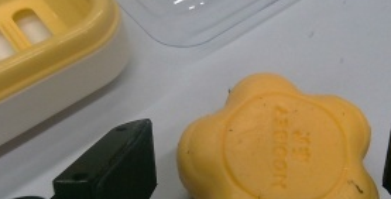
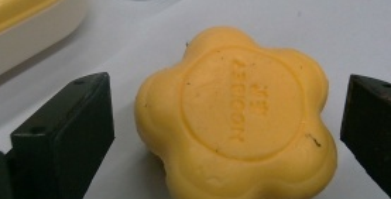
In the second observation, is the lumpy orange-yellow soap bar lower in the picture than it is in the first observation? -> no
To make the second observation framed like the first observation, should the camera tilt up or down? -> up
